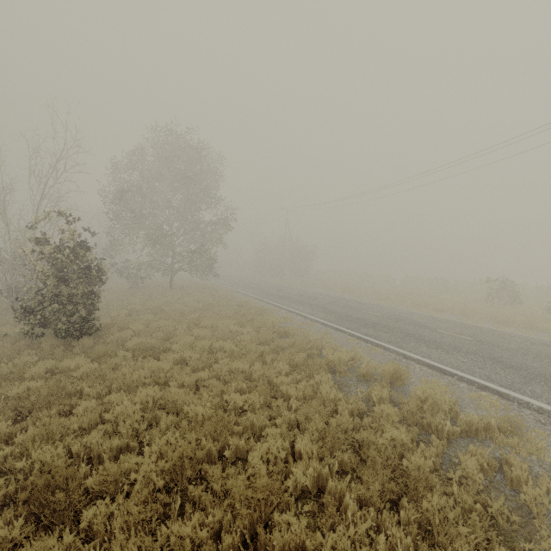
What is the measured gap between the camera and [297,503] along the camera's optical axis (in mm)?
4180

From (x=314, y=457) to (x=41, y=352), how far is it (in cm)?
955

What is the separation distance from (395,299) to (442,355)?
1470 centimetres

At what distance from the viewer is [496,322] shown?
51.0 ft

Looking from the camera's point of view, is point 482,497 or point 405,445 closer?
point 482,497

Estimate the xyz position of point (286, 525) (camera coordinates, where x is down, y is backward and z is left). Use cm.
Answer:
(317, -349, -14)

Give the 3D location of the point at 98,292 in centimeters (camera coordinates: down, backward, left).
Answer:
(72, -1183, 760)

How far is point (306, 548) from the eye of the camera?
10.9 ft

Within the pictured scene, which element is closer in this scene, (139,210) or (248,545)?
(248,545)

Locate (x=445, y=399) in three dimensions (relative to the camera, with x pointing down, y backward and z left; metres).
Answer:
(2.61, -5.82, -3.59)

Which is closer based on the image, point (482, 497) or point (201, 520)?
point (201, 520)

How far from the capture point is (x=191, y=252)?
2347 cm

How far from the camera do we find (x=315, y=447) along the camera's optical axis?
4945 millimetres

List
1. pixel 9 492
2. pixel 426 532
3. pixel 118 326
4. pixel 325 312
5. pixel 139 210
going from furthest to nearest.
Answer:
pixel 139 210 → pixel 325 312 → pixel 118 326 → pixel 9 492 → pixel 426 532

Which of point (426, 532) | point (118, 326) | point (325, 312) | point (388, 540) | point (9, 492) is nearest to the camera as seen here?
point (388, 540)

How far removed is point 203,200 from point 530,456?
929 inches

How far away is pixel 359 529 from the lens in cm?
355

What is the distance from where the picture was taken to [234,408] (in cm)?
634

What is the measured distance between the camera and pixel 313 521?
3.90m

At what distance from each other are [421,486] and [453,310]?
1720 cm

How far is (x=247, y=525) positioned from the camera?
3537mm

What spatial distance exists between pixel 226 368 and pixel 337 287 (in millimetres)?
25049
